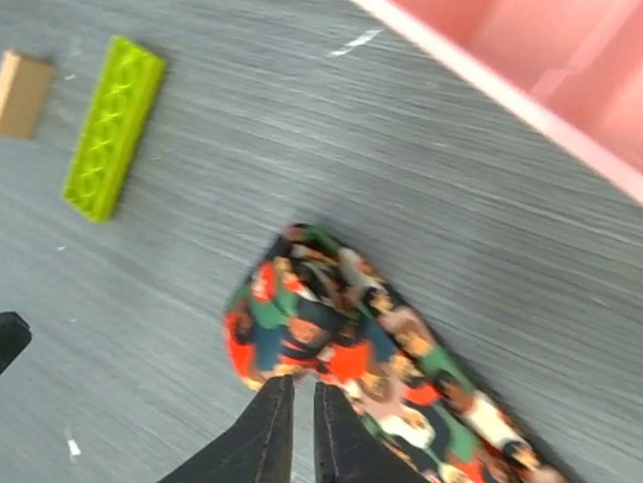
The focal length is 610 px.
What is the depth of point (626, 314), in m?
0.219
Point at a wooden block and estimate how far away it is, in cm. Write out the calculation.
Location: (27, 73)
Opposite edges: (4, 135), (30, 57)
Size in the image = √((30 − 4)² + (135 − 57)²) = 82 px
Actual size ≈ 4.9 cm
Distance from the camera = focal length × actual size / size in the image = 610 × 4.9 / 82 = 36.5 cm
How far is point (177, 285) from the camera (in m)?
0.329
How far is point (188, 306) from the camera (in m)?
0.327
